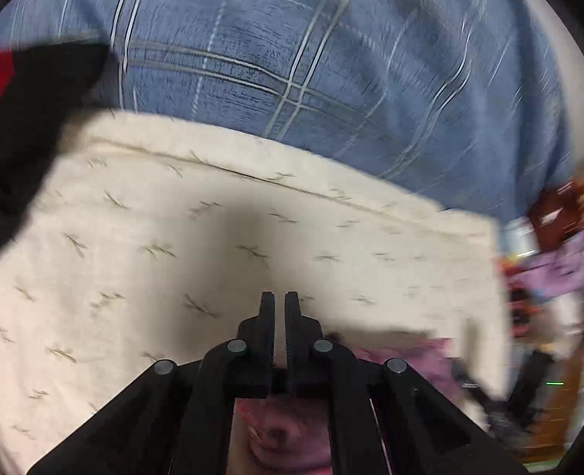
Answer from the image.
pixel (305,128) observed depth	20.1 centimetres
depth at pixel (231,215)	18.5 centimetres
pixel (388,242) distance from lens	25.5 centimetres
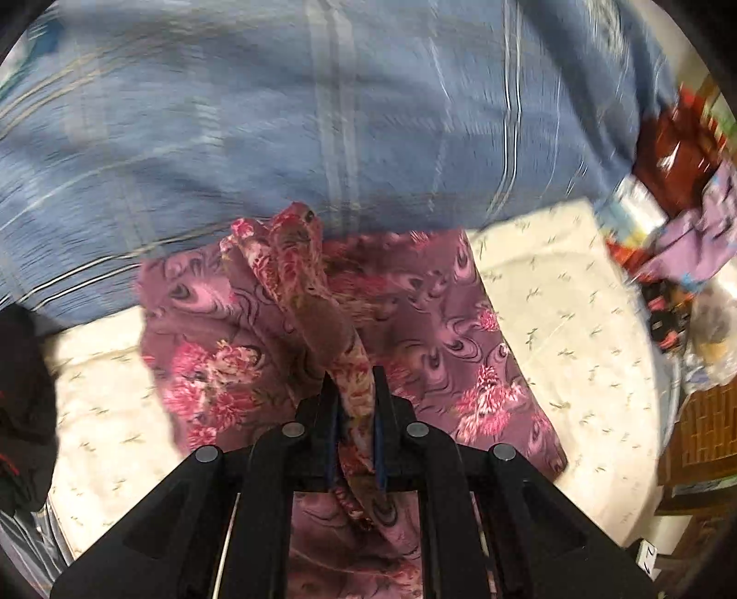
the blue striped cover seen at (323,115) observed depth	15.4 centimetres
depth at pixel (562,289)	23.0 centimetres
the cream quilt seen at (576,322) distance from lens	21.5 centimetres
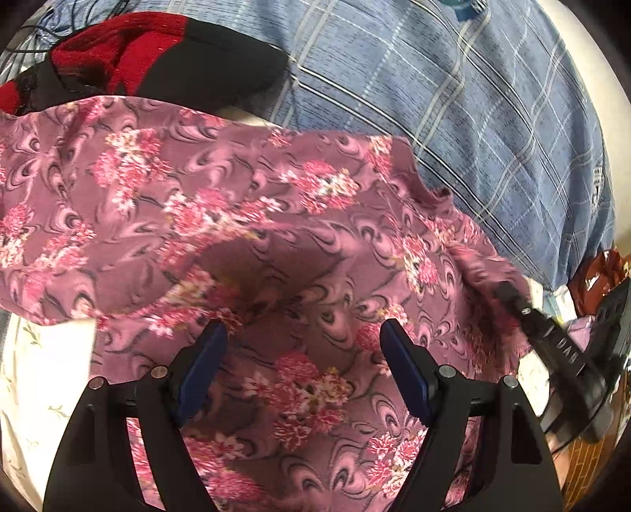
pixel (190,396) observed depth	6.5 centimetres
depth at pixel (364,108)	22.7 centimetres
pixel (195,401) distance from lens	6.7 centimetres
